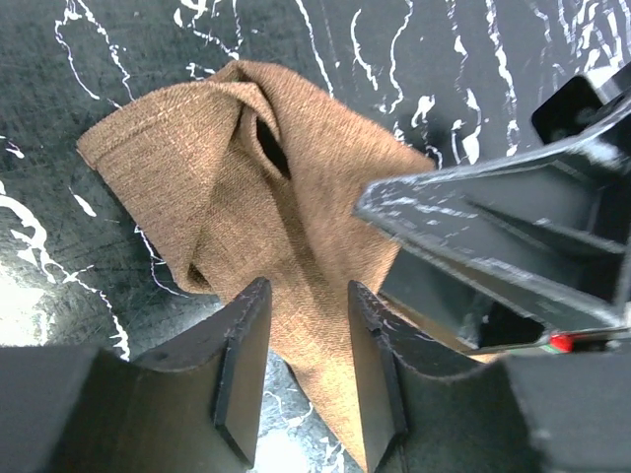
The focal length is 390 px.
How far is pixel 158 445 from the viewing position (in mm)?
51

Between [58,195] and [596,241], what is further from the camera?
[58,195]

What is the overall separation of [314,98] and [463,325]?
0.115 metres

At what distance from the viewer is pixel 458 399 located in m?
0.045

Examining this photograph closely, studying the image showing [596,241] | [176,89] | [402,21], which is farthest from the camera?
[402,21]

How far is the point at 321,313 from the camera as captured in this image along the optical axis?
0.562 ft

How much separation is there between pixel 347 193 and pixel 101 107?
0.101m

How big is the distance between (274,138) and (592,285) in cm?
12.0

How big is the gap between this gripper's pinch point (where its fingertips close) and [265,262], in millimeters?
27

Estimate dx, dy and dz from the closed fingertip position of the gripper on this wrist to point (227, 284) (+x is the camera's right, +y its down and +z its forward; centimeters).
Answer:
(-3.6, -0.1, 1.4)

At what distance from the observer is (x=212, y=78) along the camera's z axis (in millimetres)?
159

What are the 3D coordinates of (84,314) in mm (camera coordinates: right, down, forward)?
(-94, 30, 153)

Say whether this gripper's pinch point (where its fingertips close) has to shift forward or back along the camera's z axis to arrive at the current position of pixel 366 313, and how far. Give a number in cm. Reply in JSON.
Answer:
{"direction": "back", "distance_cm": 4.2}

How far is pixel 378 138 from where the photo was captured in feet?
0.475

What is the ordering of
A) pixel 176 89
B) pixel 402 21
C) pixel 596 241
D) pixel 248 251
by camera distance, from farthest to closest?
pixel 402 21 > pixel 248 251 > pixel 176 89 > pixel 596 241

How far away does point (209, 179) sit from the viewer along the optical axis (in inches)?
5.83

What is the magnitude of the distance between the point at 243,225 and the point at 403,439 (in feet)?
0.377

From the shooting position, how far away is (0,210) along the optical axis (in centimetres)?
13.7

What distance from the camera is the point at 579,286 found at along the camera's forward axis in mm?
120

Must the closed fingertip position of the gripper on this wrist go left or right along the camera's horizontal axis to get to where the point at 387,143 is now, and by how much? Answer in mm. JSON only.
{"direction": "right", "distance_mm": 29}

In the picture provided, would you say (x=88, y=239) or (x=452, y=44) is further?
(x=452, y=44)

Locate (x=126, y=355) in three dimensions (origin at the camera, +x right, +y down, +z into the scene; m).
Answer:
(-0.081, 0.049, 0.163)

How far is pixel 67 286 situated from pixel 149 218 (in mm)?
42

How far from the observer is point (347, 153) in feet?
0.470

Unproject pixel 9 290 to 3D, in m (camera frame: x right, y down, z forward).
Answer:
(-0.114, 0.019, 0.141)

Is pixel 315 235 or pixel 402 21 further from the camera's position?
pixel 402 21

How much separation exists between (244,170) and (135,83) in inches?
2.16
